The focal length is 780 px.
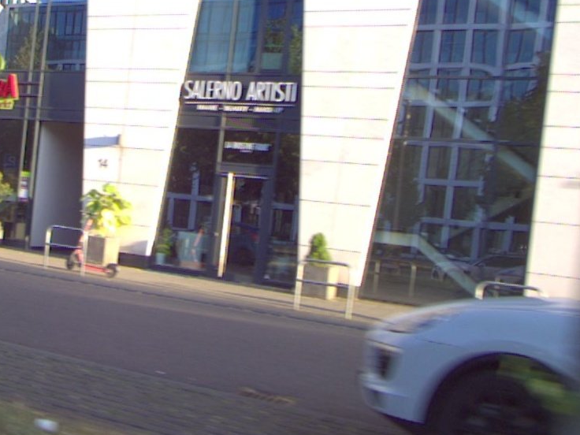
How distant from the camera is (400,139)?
1634 cm

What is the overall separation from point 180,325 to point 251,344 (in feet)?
3.88

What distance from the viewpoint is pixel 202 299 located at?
1333cm

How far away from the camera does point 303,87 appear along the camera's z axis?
16773 millimetres

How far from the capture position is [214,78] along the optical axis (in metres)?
17.4

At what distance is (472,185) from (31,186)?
407 inches

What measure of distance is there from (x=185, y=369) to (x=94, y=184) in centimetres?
1107

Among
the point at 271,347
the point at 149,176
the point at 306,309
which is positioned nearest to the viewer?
the point at 271,347

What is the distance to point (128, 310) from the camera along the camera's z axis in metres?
11.1

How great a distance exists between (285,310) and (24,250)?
8422mm

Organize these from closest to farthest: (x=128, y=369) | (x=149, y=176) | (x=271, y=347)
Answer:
(x=128, y=369), (x=271, y=347), (x=149, y=176)

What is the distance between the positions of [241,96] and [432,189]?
509 centimetres

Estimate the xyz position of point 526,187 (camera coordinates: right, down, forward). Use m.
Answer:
(4.18, -0.51, 15.68)

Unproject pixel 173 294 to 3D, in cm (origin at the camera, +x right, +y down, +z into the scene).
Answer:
(-200, 129, 1337)

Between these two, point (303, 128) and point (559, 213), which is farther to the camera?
point (303, 128)

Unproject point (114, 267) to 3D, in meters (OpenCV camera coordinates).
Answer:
(-3.35, 0.93, 14.65)

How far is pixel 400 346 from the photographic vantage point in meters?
5.17

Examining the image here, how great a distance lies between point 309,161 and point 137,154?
13.1 ft

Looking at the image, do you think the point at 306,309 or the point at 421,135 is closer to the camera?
the point at 306,309

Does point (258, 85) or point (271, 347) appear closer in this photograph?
point (271, 347)

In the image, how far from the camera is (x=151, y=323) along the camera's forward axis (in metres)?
10.3

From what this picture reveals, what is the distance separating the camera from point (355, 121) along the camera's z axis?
53.7ft

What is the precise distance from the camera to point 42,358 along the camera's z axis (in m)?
7.07
